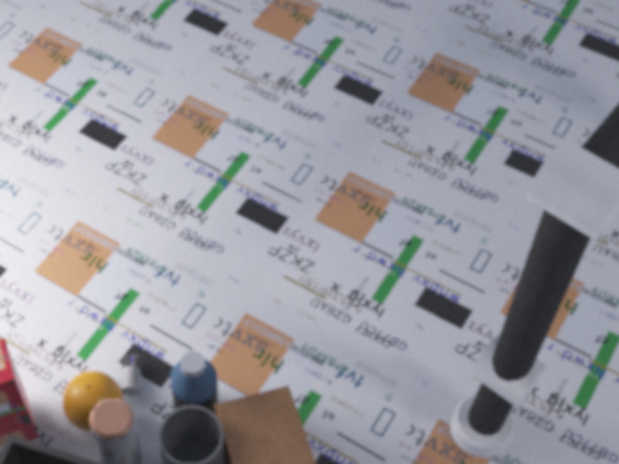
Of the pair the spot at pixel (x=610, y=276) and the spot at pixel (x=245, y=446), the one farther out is the spot at pixel (x=610, y=276).
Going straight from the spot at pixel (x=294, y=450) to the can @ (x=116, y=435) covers 0.22 meters.
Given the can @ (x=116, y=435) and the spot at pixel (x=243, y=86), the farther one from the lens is the spot at pixel (x=243, y=86).
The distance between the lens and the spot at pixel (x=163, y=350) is 1.40 meters.
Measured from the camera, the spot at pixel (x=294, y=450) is 1.23 meters away.
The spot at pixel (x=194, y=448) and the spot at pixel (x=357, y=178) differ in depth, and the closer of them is the spot at pixel (x=194, y=448).
